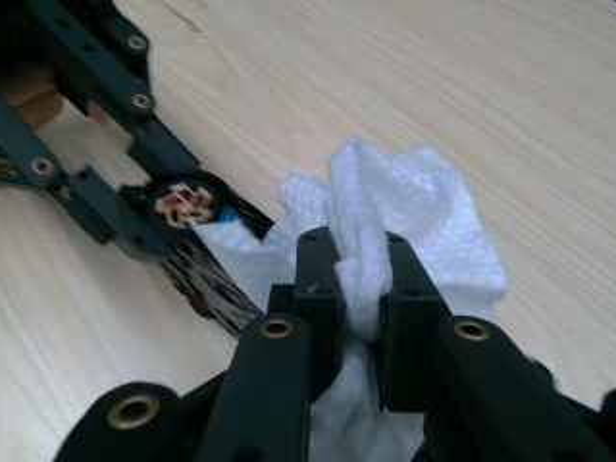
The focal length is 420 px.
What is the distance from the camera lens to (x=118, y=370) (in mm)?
161

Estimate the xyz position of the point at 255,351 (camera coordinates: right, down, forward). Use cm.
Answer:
(-0.8, 1.8, 6.4)

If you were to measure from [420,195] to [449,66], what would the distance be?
0.224 m

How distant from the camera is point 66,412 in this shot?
0.151 metres

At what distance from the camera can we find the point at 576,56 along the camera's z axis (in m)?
0.321

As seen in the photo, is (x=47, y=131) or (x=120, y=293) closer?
(x=120, y=293)

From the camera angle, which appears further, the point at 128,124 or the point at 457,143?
the point at 457,143

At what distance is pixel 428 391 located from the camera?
0.246 feet

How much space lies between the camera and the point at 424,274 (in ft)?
0.271

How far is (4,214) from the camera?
20.1 centimetres

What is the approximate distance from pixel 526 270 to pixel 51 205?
234 millimetres

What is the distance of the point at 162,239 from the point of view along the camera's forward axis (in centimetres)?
13.5

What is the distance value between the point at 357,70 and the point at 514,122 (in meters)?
0.110

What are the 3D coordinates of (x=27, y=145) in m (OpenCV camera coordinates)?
(-0.085, -0.026, 0.126)

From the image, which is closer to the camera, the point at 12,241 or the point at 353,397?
the point at 353,397

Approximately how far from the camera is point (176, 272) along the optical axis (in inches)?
6.38

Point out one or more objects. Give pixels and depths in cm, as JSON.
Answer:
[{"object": "white wipe", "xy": [420, 210], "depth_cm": 12.0}, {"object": "car", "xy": [197, 260], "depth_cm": 13.5}]

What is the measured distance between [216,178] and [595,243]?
19.4cm
